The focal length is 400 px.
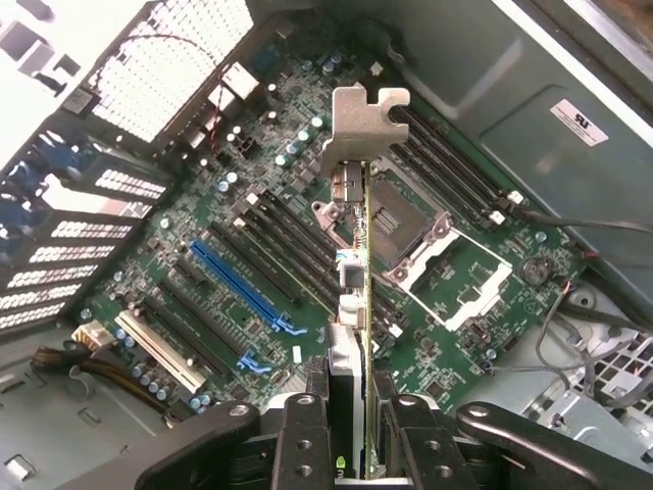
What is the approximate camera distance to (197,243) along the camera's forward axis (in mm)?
315

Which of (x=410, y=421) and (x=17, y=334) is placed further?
(x=17, y=334)

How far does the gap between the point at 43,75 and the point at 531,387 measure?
388 mm

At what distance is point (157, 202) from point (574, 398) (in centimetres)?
32.1

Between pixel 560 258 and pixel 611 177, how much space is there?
0.109 meters

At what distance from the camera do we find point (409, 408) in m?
0.105

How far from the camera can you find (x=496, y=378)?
33.6cm

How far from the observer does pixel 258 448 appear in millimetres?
95

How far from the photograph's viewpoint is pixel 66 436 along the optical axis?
0.809 ft

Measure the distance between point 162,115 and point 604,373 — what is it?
0.382 m

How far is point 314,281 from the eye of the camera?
319 millimetres

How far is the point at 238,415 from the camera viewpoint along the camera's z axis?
0.098 metres

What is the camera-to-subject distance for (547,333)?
0.334 m

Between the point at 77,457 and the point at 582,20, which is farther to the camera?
the point at 77,457

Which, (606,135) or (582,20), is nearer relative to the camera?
(582,20)

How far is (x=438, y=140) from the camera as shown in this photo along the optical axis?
315 millimetres

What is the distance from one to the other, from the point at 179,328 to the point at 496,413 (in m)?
0.271

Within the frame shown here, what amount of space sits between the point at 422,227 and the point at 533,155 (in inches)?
3.60

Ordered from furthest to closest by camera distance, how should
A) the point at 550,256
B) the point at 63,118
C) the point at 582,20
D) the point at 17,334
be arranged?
the point at 550,256 → the point at 17,334 → the point at 63,118 → the point at 582,20

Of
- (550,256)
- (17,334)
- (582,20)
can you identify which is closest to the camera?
(582,20)

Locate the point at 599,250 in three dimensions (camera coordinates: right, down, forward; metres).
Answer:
(0.208, 0.000, 0.302)

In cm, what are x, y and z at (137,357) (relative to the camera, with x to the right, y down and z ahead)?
(-15.5, 8.8, 32.8)

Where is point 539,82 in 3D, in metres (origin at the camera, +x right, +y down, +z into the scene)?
(0.112, -0.088, 0.208)
